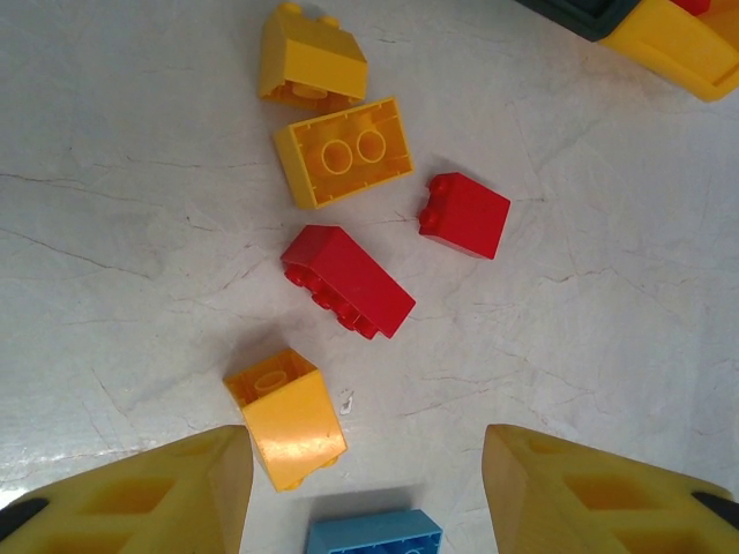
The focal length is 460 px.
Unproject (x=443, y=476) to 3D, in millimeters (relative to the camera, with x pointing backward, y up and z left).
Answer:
(-252, -110, -45)

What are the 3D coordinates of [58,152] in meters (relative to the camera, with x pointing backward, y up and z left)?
(-0.149, 0.042, 0.101)

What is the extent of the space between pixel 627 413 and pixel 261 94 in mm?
332

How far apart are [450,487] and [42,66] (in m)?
0.266

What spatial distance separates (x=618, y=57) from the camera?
0.279 metres

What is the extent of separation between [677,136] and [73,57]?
1.196 ft

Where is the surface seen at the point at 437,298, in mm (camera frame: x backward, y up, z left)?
(-233, -10, -38)

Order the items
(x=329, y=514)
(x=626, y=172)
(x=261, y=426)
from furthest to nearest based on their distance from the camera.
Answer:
(x=626, y=172) > (x=329, y=514) > (x=261, y=426)

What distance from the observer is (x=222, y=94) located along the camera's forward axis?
171 mm

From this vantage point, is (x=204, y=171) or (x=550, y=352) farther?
(x=550, y=352)

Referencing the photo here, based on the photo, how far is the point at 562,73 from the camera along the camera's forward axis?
0.843 ft

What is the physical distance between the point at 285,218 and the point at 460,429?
0.153m

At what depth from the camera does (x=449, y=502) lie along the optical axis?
25.6cm

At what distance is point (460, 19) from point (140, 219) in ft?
0.573

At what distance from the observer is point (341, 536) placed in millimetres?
204

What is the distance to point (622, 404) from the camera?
0.329 metres

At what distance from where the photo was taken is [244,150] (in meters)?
0.178

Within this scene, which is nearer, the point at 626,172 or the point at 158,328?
the point at 158,328

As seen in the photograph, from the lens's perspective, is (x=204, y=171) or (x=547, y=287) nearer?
(x=204, y=171)

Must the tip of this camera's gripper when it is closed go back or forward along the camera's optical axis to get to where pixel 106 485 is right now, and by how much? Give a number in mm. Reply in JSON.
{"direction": "back", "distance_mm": 25}

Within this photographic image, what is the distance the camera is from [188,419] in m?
0.180

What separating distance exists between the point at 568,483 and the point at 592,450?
0.46 inches

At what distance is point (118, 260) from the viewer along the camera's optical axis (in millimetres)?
161

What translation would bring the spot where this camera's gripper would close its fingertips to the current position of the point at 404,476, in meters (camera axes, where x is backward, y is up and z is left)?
(-0.145, -0.069, -0.021)

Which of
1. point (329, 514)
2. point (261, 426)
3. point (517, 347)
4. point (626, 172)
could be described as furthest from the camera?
point (626, 172)

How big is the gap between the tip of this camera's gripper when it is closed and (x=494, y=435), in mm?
26

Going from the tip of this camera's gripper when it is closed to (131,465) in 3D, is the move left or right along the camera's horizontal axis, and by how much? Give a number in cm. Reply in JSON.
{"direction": "left", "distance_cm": 3.8}
